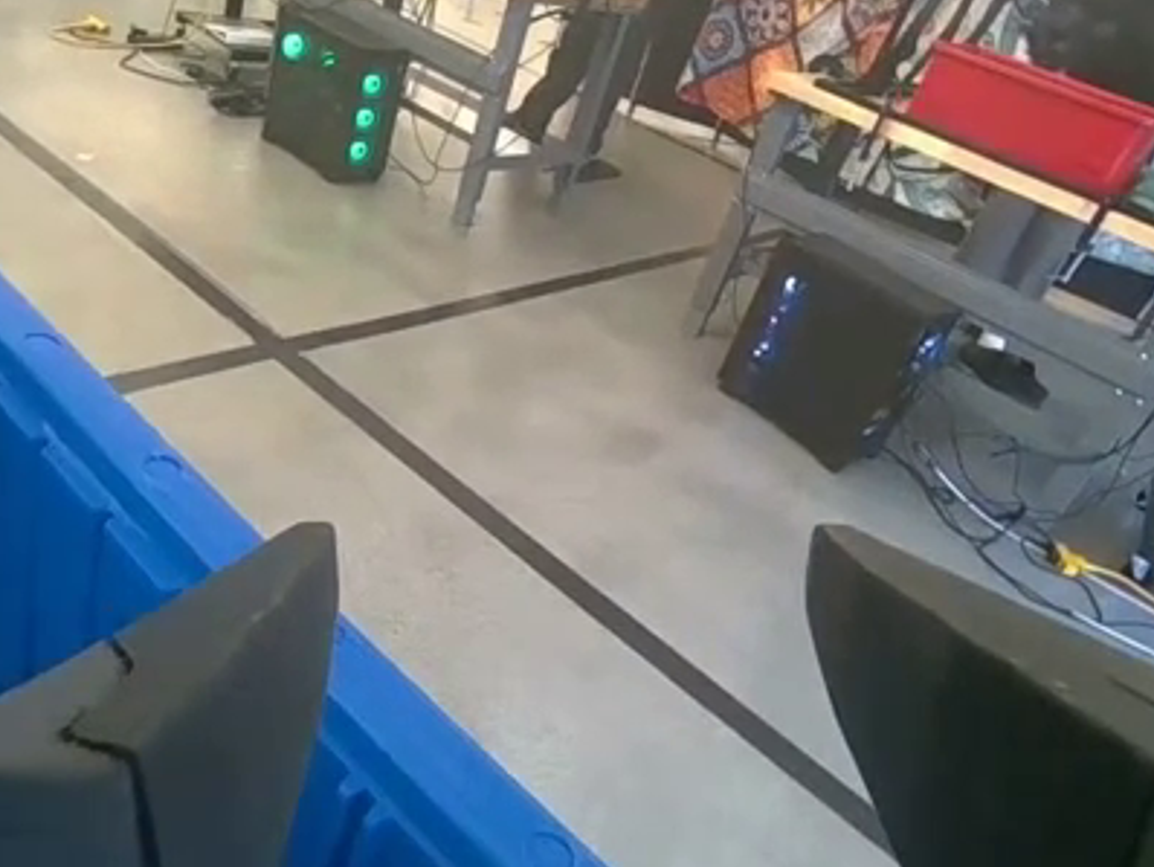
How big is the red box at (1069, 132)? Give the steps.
Physical size ≈ 56.3 cm
Opposite edges: (924, 81), (1148, 161)
Apparent size = √((1148 − 924)² + (161 − 81)²) = 238 px
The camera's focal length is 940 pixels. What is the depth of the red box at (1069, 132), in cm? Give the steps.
Depth = focal length × physical size / apparent size = 940 × 56.3 / 238 = 222.4 cm
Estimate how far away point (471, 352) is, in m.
2.549
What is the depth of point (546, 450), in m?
2.254
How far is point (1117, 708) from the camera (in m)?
0.062
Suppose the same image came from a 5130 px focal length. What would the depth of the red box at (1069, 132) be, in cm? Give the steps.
Depth = focal length × physical size / apparent size = 5130 × 56.3 / 238 = 1213.5 cm
